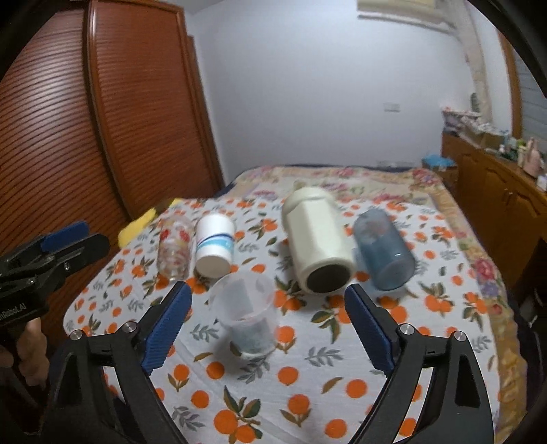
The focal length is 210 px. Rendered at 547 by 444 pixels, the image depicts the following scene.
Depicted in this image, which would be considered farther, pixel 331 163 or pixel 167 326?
pixel 331 163

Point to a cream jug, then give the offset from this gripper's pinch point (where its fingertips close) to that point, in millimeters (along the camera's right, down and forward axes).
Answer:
(318, 243), offset (54, -18, 97)

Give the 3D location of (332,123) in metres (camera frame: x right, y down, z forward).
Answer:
(0.651, -1.039, 1.858)

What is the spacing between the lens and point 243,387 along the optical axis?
16.2cm

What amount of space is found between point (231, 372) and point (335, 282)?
0.154 meters

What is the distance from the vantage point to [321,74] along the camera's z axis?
5.258ft

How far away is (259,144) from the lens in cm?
222.9

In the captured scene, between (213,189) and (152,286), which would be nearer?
(152,286)

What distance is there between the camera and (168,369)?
18.0cm

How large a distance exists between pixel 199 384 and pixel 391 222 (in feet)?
1.001

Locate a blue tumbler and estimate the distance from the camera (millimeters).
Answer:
(382,251), 220 millimeters

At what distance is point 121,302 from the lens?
272 mm

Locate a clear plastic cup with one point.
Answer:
[248, 316]

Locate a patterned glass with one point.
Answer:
[174, 251]

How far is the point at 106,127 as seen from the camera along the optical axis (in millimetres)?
618

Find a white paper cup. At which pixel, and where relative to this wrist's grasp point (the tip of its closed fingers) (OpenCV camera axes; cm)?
[213, 251], offset (-7.4, -0.3, 14.7)

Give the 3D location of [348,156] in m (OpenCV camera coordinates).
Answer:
(0.844, -0.731, 2.006)

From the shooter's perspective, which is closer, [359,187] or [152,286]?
[152,286]

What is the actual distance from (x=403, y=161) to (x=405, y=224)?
2005 millimetres

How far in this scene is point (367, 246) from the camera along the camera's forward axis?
24.5 cm

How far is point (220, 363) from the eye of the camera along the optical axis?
18.8cm

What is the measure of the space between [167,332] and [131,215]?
0.938m
